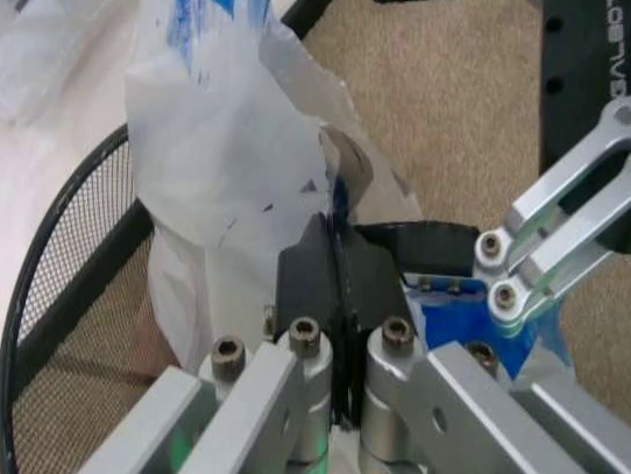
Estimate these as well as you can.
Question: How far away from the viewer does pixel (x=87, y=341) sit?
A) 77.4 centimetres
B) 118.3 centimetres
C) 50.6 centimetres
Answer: C

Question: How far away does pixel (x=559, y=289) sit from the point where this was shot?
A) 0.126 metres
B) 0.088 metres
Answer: A

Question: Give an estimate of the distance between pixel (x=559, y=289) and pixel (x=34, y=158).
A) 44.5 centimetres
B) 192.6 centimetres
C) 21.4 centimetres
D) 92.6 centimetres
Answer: A

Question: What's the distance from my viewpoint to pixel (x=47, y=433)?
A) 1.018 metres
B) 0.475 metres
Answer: B

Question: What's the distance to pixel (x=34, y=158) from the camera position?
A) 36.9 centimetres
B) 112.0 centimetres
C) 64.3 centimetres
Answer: A

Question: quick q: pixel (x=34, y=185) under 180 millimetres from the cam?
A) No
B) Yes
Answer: A

